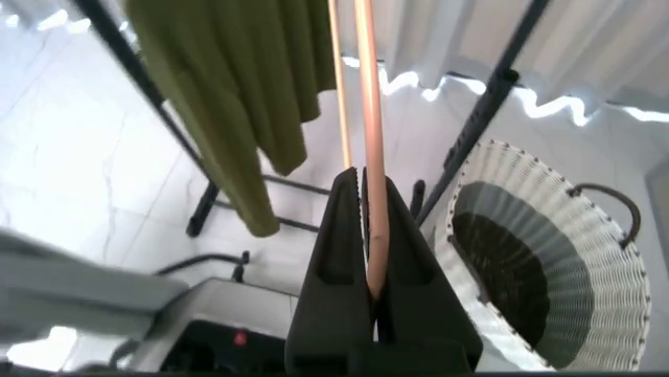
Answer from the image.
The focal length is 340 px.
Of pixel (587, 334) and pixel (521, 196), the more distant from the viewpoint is pixel (521, 196).
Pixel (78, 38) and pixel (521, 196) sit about 1925 mm from each other.
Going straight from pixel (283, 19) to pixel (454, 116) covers 977 mm.
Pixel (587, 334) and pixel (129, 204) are 1403 mm apart.
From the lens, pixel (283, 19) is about 603 mm away.
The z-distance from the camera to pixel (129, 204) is 1214 mm.
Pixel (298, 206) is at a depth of 1200 mm.
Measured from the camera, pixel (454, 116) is 1384 mm away.
